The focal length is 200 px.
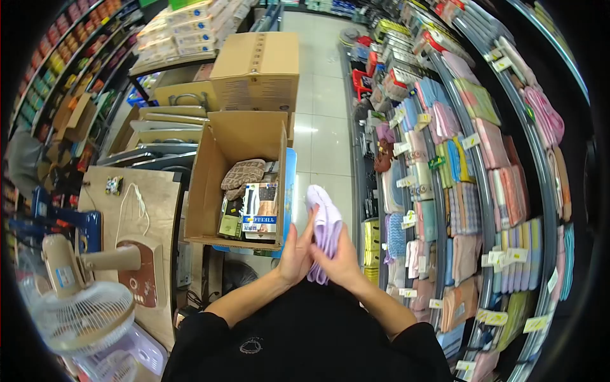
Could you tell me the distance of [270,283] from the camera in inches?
13.22

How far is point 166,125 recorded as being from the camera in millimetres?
1002

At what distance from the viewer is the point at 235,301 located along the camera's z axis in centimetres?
33.1

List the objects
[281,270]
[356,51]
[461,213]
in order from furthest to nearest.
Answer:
[356,51] > [461,213] > [281,270]

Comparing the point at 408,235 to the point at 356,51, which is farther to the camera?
the point at 356,51

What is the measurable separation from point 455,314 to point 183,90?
6.329 ft

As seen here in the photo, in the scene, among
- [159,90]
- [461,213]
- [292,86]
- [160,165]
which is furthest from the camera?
[159,90]

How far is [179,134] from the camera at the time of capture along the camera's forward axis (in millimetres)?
989

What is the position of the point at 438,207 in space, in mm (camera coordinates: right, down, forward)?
(557, 84, 658)

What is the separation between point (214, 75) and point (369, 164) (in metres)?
1.279

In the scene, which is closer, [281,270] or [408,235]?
[281,270]

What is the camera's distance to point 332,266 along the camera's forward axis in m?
0.340

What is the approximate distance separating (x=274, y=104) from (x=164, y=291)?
986 millimetres

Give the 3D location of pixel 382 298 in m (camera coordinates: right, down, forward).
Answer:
(0.160, 0.222, 0.321)

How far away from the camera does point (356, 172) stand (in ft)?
5.009

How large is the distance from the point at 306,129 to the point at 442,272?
4.983ft

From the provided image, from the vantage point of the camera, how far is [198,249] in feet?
2.879

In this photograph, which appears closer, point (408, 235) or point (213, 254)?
point (408, 235)

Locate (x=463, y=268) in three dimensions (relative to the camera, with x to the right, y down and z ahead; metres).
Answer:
(0.608, 0.309, 0.504)

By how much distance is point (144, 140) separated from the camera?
40.95 inches

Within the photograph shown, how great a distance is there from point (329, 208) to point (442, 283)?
0.624 m

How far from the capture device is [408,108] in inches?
33.74

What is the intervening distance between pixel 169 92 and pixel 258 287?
1426 millimetres
